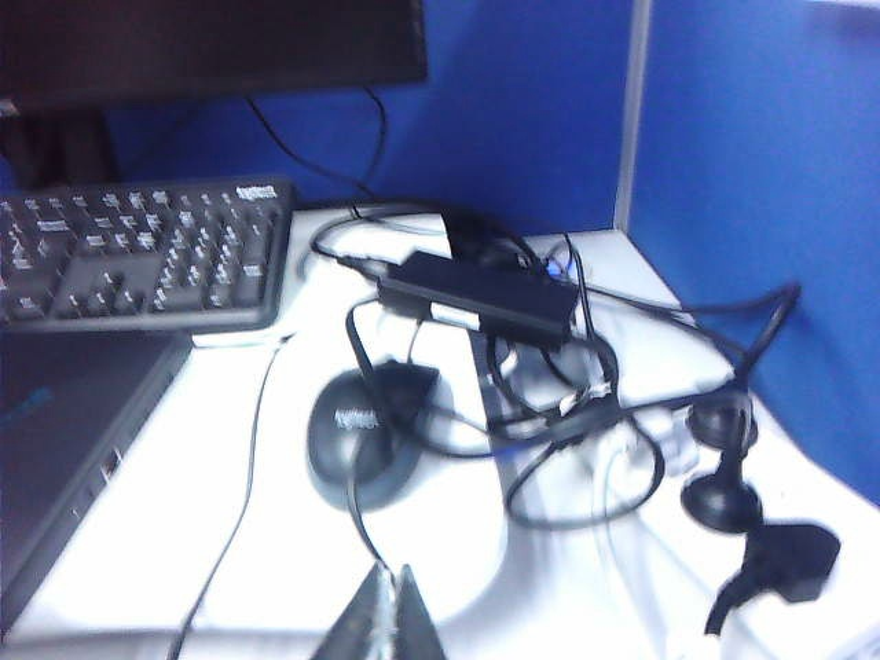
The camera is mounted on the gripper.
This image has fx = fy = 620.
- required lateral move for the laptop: left
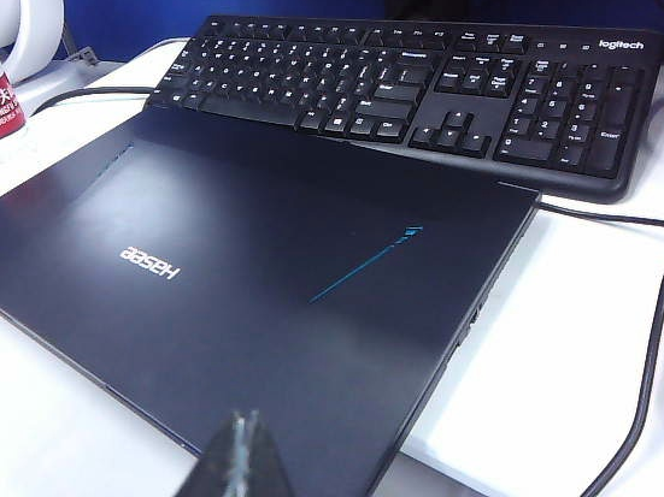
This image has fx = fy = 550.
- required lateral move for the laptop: left
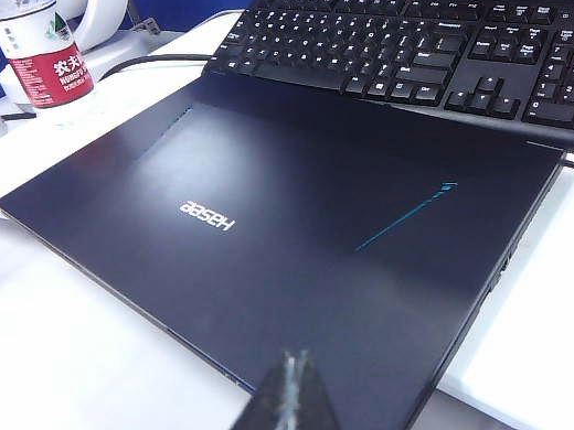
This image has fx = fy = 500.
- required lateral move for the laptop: left
